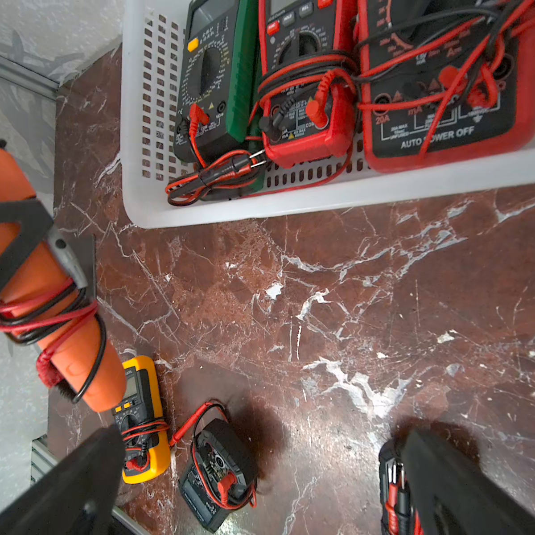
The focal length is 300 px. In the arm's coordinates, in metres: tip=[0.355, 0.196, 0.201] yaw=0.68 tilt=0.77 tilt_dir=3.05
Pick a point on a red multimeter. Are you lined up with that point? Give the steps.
Red multimeter: pixel (305, 28)
Where the gripper would land, going straight down: (393, 342)
Offset right in the picture ≈ -0.050 m
Offset up in the picture ≈ 0.235 m
Picture right, in the arm's axes = (cos(yaw), sin(yaw)) = (cos(0.68), sin(0.68)) = (0.778, 0.629)
Picture up, in the arm's axes = (-sin(yaw), cos(yaw)) = (-0.629, 0.778)
Move = offset right * picture right + offset up * picture up = -0.050 * (0.778, 0.629) + 0.235 * (-0.629, 0.778) = (-0.187, 0.151) m
New position = tip + move = (0.355, 0.196) + (-0.187, 0.151) = (0.168, 0.347) m
Distance to move = sqrt((-0.187)^2 + 0.151^2) = 0.240 m
Lined up (within 0.02 m)? 0.240 >= 0.02, so no
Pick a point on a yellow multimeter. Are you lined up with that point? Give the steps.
Yellow multimeter: pixel (139, 415)
Where the gripper would land, going straight down: (393, 342)
Offset right in the picture ≈ -0.301 m
Offset up in the picture ≈ -0.115 m
Picture right, in the arm's axes = (cos(yaw), sin(yaw)) = (cos(0.68), sin(0.68)) = (0.778, 0.629)
Picture up, in the arm's axes = (-sin(yaw), cos(yaw)) = (-0.629, 0.778)
Move = offset right * picture right + offset up * picture up = -0.301 * (0.778, 0.629) + (-0.115) * (-0.629, 0.778) = (-0.162, -0.279) m
New position = tip + move = (0.355, 0.196) + (-0.162, -0.279) = (0.193, -0.083) m
Distance to move = sqrt((-0.162)^2 + (-0.279)^2) = 0.323 m
Lined up (within 0.02 m)? 0.323 >= 0.02, so no
